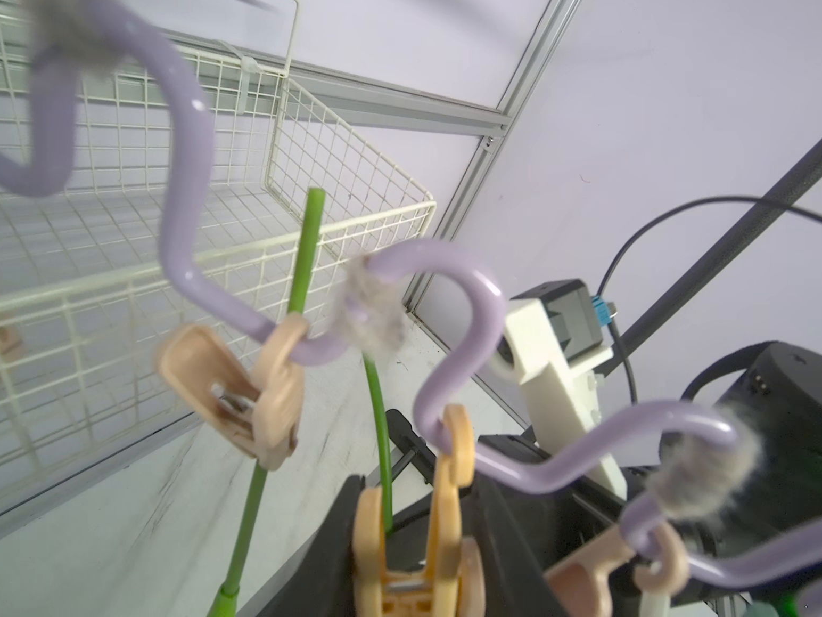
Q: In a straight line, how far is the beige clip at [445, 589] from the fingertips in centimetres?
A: 2.5 cm
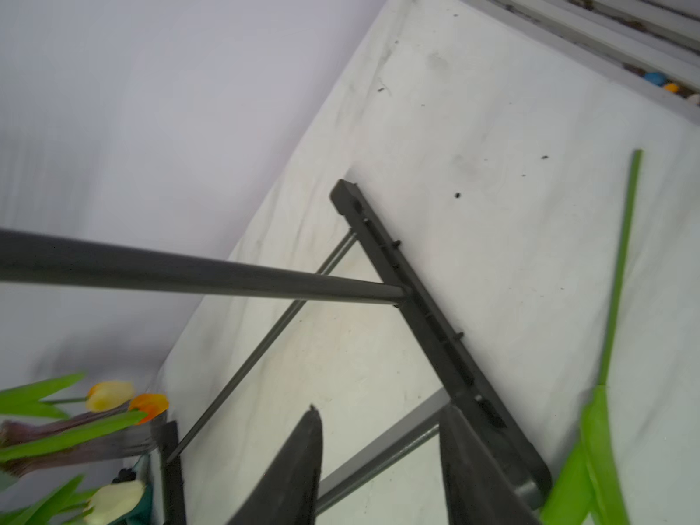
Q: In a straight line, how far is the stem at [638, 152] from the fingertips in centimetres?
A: 22.9 cm
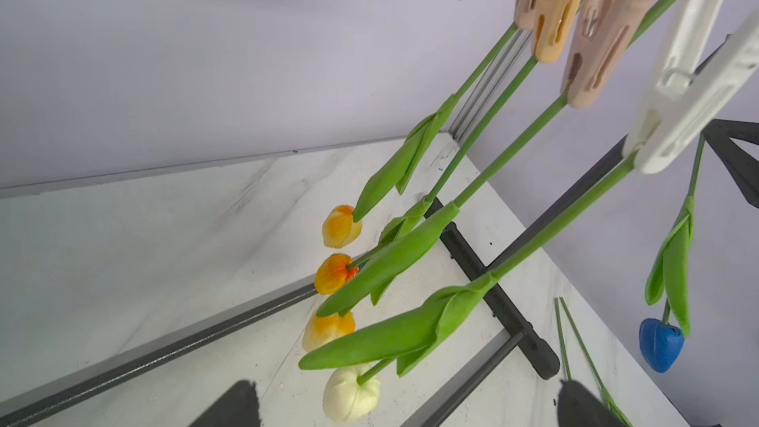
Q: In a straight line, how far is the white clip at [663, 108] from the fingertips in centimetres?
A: 13.1 cm
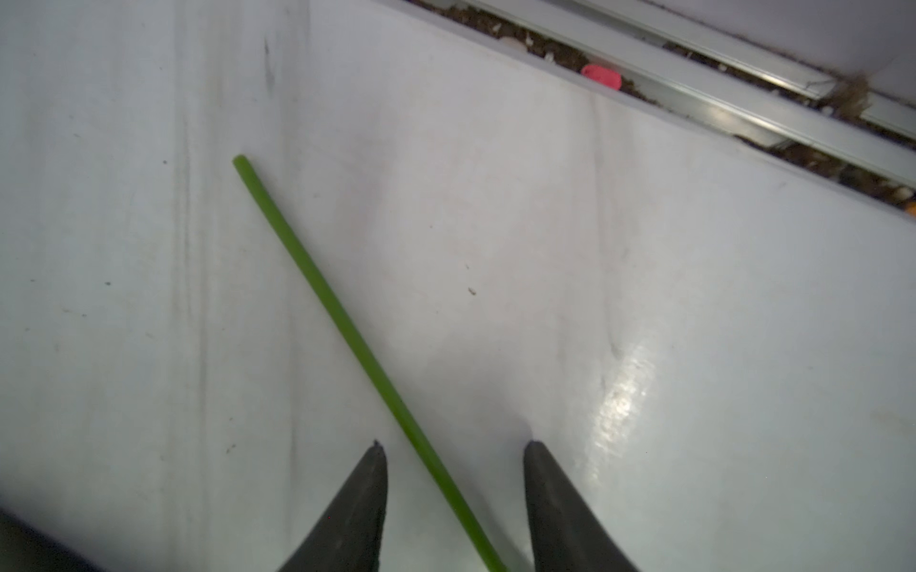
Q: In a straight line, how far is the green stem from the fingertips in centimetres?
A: 7.5 cm
